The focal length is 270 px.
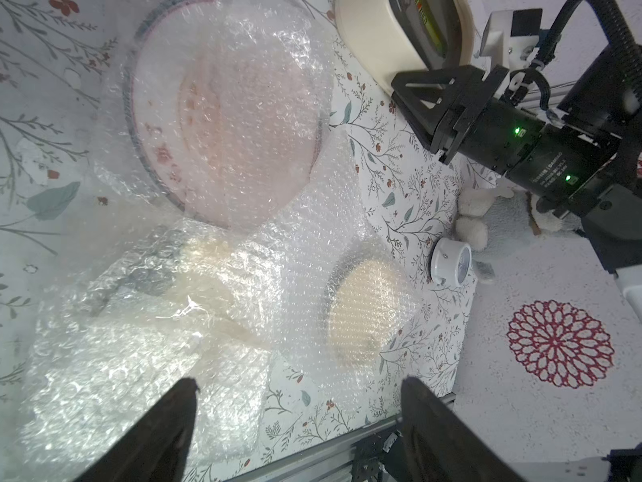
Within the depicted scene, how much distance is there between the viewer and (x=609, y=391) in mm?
577

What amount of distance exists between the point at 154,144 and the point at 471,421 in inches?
35.68

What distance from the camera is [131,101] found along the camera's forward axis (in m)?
0.172

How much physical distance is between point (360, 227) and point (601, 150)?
0.230m

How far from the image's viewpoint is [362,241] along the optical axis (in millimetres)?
373

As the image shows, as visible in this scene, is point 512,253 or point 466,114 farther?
point 512,253

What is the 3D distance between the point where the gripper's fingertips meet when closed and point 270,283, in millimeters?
151

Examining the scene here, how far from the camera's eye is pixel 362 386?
43.9 centimetres

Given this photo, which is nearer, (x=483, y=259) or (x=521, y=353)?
(x=483, y=259)

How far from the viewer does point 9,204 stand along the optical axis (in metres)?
0.157

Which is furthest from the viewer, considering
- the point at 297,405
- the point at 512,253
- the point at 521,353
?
the point at 521,353

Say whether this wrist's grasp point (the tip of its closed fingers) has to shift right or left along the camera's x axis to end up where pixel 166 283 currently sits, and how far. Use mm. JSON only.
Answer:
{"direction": "left", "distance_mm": 114}

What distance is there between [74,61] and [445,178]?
515mm

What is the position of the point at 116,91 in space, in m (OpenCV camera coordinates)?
(-0.131, -0.089, 0.163)

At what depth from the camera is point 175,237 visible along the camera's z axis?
0.205 m

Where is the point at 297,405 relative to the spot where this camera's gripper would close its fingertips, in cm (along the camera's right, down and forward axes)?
(-2.6, 14.9, 25.2)

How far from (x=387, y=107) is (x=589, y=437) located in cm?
74.5

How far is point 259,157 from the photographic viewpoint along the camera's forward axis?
0.238 metres

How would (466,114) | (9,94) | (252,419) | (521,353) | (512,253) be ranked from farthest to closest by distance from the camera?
(521,353) → (512,253) → (466,114) → (252,419) → (9,94)

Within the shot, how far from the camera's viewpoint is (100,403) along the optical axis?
0.569 feet

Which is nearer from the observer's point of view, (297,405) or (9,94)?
(9,94)

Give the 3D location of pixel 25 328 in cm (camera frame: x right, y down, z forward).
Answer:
(-20.0, 5.5, 16.9)

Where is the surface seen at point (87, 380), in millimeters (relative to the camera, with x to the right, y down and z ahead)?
(-155, 87, 169)

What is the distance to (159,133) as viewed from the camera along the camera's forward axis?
0.603ft

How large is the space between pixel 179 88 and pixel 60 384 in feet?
0.664

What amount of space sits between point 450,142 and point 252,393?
0.986 ft

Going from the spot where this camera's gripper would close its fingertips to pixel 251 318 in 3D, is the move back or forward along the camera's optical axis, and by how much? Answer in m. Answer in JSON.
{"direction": "forward", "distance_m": 0.146}
